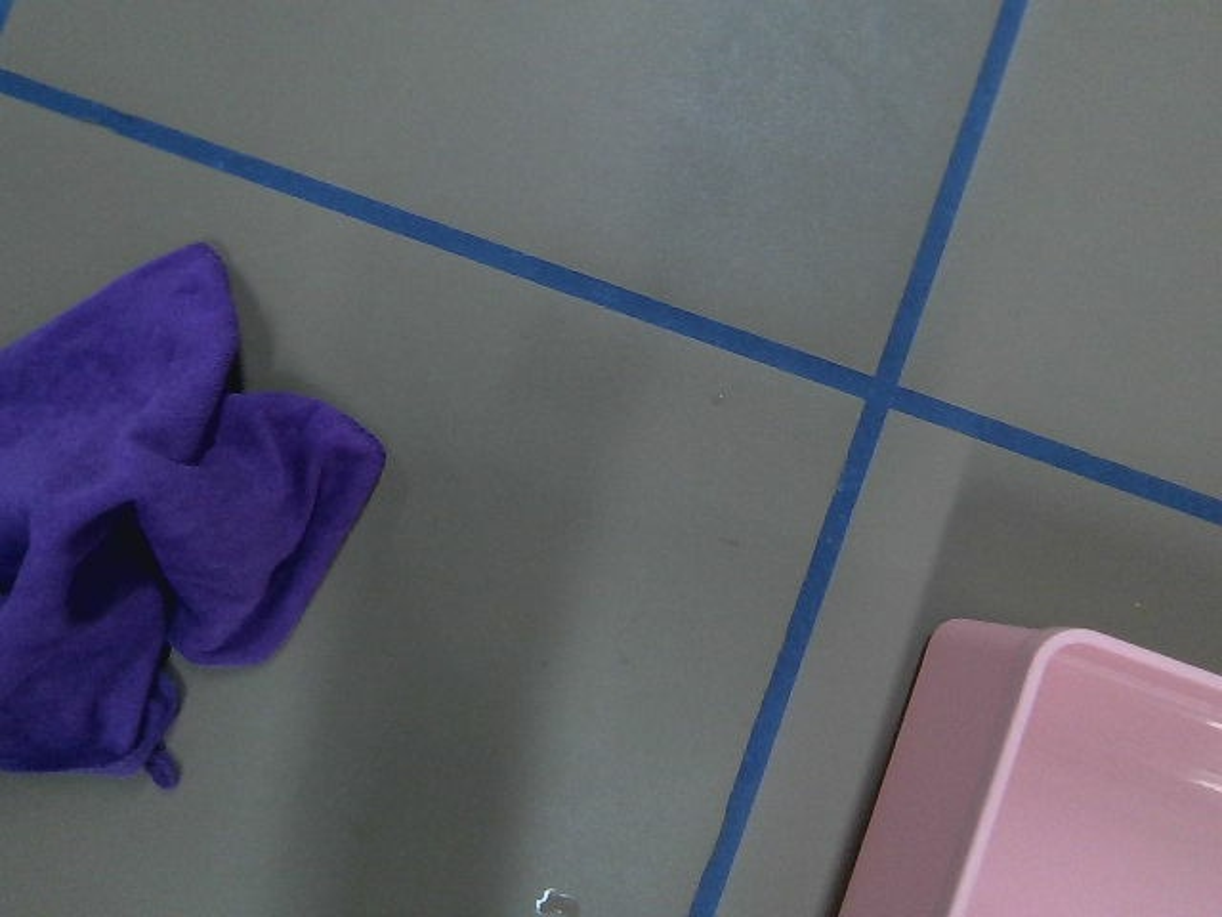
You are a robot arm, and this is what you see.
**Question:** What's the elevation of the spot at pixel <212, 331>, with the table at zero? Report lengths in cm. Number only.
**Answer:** 3.1

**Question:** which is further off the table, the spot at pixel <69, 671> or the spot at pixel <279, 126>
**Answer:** spot at pixel <69, 671>

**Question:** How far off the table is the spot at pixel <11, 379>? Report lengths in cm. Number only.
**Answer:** 1.9

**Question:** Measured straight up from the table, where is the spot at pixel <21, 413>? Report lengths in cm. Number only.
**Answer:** 2.0

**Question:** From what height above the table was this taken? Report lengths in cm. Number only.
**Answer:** 36.2

